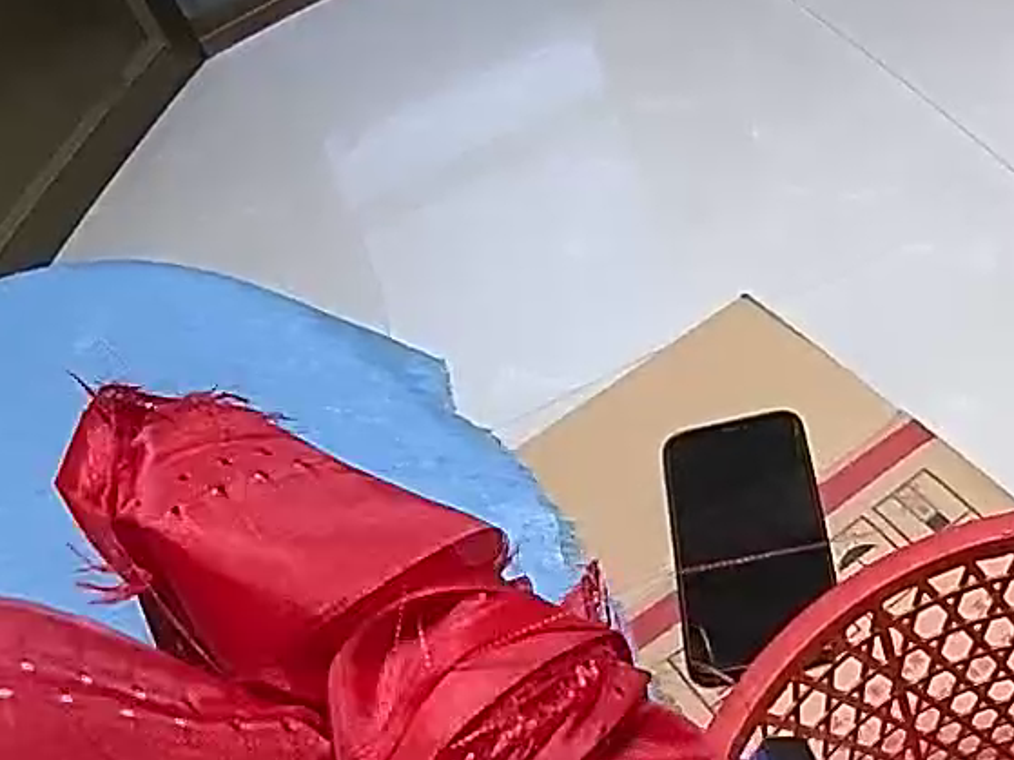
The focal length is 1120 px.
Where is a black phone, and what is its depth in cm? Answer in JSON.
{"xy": [742, 485], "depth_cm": 56.9}
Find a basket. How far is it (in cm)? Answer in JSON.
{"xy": [935, 681], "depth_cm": 38.9}
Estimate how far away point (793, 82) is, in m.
1.604
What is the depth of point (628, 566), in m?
0.565
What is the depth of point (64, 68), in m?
2.148
